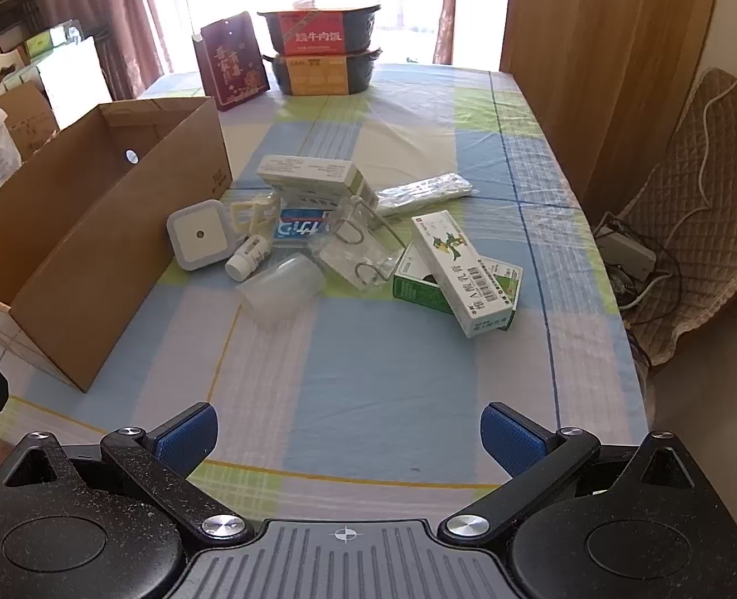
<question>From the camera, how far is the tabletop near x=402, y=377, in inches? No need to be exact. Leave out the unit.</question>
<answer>14</answer>
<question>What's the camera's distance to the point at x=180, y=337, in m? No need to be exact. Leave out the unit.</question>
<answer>0.37</answer>
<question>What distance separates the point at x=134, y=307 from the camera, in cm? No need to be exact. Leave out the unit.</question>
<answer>37</answer>
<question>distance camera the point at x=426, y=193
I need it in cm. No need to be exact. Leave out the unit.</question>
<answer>47</answer>
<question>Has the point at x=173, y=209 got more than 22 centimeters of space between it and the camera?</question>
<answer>Yep.</answer>
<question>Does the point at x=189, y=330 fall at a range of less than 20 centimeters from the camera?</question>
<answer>Nope.</answer>
